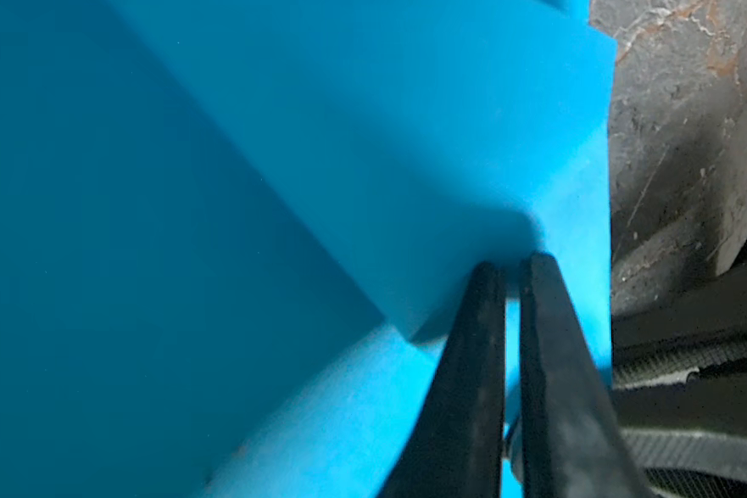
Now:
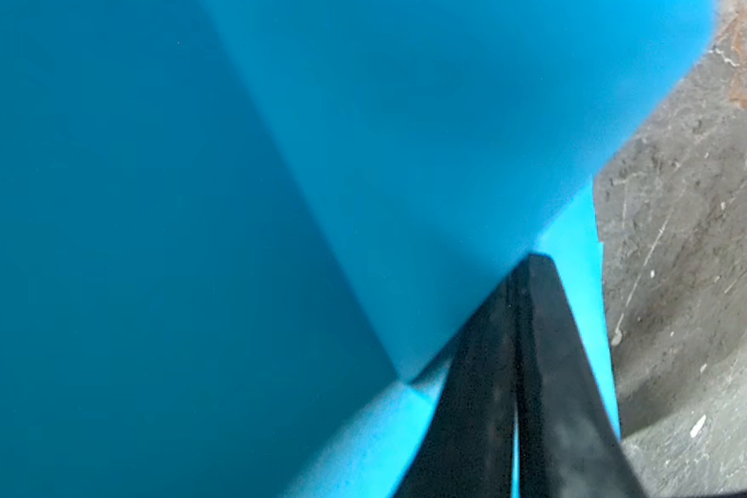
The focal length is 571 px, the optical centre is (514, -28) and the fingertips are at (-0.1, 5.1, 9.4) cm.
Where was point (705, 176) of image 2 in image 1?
[684, 142]
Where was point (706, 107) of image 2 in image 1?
[684, 73]
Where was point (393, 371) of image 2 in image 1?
[383, 310]
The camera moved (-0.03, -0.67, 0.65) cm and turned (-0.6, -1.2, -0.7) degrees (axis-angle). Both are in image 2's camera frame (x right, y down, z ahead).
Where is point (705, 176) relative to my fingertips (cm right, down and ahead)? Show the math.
In image 1: (684, 142)
Lens distortion: small
Without the rotation = (684, 142) rotated by (0.6, 1.2, 0.7) degrees = (694, 139)
Disparity in y = 139 - 176 = -37 px
Pixels from centre = 139 - (-28) = 167 px
Depth = (focal length * move down - pixels from centre * move ahead) / disparity = (571 * (-0.67) - 167 * 0.65) / (-37) = (-382.57 - 108.55) / (-37) = -491.12 / (-37) = 13.3 cm
Right of the camera ≈ 4.5 cm
Down from the camera ≈ 4.5 cm
Offset = (right, down, depth) - fingertips = (4.5, 4.5, 13.3) - (-0.1, 5.1, 9.4) = (4.6, -0.6, 3.9) cm
Is that point where the fingertips would close? no
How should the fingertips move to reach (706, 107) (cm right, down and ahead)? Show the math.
In image 1: (684, 73)
Lens distortion: small
Without the rotation = (684, 73) rotated by (0.6, 1.2, 0.7) degrees = (696, 70)
Disparity in y = 70 - 107 = -37 px
Pixels from centre = 70 - (-28) = 98 px
Depth = (focal length * move down - pixels from centre * move ahead) / disparity = (571 * (-0.67) - 98 * 0.65) / (-37) = (-382.57 - 63.7) / (-37) = -446.27 / (-37) = 12.1 cm
Right of the camera ≈ 4.1 cm
Down from the camera ≈ 2.7 cm
Offset = (right, down, depth) - fingertips = (4.1, 2.7, 12.1) - (-0.1, 5.1, 9.4) = (4.2, -2.4, 2.7) cm
Is that point where the fingertips would close? no
